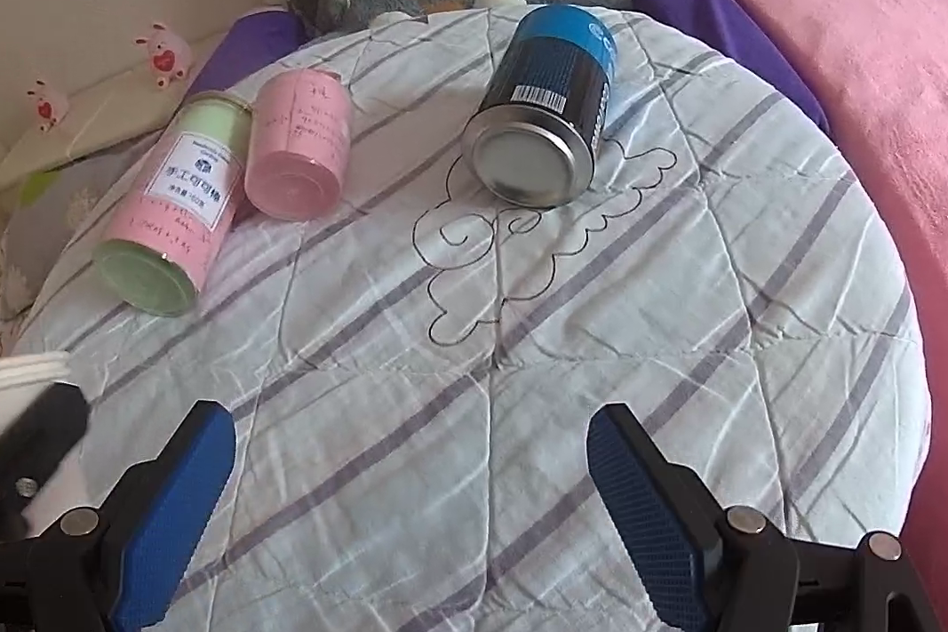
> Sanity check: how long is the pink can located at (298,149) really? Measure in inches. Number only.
3.5
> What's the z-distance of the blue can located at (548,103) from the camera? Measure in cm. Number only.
22.9
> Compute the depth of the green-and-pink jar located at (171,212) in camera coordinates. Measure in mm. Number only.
270
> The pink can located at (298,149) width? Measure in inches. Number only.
2.3
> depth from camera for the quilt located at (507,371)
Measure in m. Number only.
0.217
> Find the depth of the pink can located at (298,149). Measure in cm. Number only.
27.9
